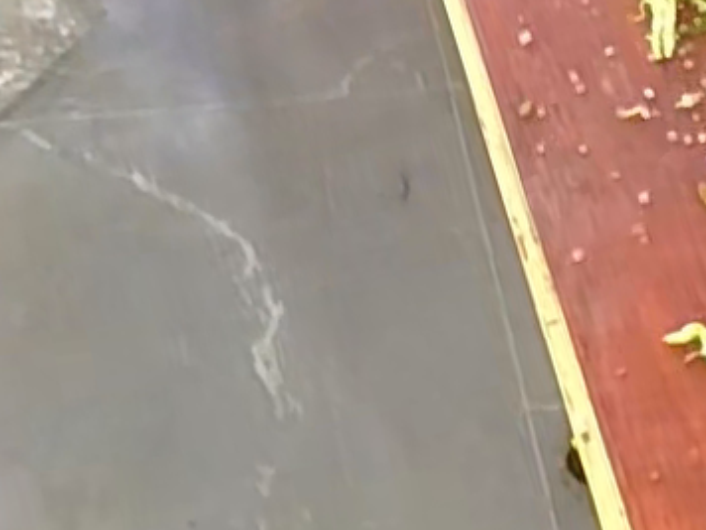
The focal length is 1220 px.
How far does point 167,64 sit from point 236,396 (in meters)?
0.469

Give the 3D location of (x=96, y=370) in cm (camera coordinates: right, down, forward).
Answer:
(-26.2, 10.7, 134.3)

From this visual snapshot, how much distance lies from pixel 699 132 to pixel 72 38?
1184 millimetres

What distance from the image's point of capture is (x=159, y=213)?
4.676ft

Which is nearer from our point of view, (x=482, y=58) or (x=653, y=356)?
(x=653, y=356)

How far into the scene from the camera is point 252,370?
1.316 meters

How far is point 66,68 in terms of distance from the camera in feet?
5.140

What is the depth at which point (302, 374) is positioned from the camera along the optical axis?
4.296ft

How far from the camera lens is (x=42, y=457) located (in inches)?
50.96

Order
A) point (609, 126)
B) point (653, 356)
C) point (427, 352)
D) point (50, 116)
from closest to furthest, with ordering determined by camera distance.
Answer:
point (653, 356), point (609, 126), point (427, 352), point (50, 116)

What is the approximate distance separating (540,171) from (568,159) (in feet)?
0.052

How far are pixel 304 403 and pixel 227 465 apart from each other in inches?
3.79

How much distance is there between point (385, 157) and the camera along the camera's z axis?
1375mm

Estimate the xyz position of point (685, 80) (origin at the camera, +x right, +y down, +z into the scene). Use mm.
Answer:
(159, -88, 564)

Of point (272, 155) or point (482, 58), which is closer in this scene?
point (482, 58)

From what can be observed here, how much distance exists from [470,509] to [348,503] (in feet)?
0.397

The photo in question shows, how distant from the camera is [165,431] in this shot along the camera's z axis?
1.297m

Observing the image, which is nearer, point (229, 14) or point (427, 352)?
point (427, 352)

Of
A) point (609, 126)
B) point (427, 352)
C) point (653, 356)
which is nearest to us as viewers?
point (653, 356)

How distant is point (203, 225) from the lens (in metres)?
1.399

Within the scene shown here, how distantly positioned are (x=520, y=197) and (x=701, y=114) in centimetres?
10.3

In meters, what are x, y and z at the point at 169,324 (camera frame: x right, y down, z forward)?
(-0.190, 0.061, 1.358)

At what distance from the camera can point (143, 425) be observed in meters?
1.303
